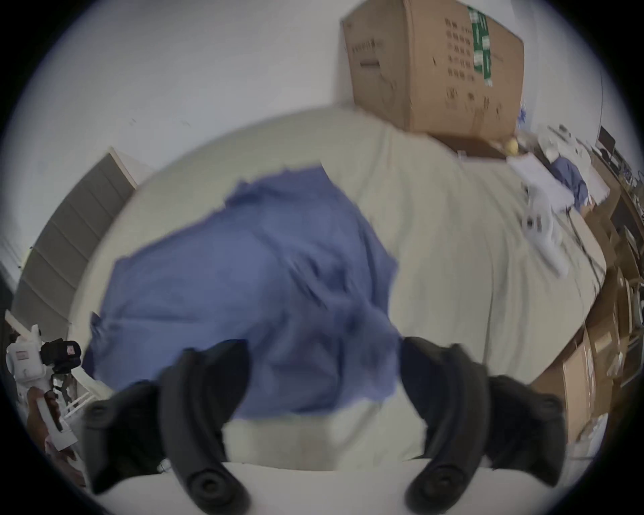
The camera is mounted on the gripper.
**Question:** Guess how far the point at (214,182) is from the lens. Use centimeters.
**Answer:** 43.3 centimeters

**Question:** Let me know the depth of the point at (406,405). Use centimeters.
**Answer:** 13.7 centimeters

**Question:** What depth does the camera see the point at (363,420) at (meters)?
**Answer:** 0.137 meters

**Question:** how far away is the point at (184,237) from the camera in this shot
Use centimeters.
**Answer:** 31.8 centimeters

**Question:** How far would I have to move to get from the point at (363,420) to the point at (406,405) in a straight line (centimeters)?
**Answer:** 4.4 centimeters

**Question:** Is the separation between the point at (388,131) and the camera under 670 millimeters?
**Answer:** yes

